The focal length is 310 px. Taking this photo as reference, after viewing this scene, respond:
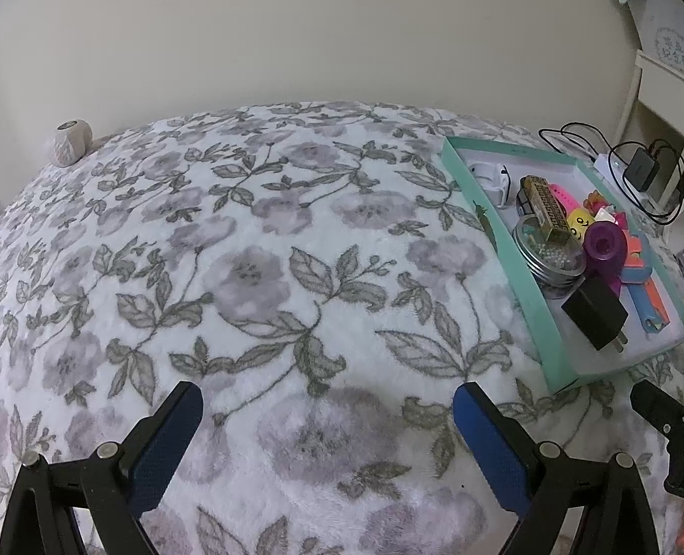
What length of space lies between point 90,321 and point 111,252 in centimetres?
8.4

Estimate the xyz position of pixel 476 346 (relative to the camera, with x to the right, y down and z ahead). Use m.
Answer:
(0.090, 0.044, 0.188)

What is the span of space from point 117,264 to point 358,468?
0.872 ft

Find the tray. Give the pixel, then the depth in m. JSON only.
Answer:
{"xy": [519, 274], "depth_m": 0.203}

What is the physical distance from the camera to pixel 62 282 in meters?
0.225

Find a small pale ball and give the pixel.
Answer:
(71, 141)

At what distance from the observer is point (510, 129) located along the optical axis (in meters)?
0.434

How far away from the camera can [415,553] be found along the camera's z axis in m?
0.108

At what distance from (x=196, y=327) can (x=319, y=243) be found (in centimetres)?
11.5

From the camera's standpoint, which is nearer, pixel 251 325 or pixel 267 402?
pixel 267 402

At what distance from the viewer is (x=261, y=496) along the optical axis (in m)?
0.129

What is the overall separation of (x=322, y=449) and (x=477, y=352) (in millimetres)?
114

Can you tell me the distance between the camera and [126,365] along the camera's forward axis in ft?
0.572

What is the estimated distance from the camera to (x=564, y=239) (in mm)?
195

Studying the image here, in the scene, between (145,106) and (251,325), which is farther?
(145,106)

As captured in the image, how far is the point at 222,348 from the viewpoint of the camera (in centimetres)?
18.7

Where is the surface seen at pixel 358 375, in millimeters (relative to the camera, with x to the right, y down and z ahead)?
(10, 58, 177)

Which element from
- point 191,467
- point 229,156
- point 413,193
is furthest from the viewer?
point 229,156

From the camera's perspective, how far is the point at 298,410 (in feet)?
0.534
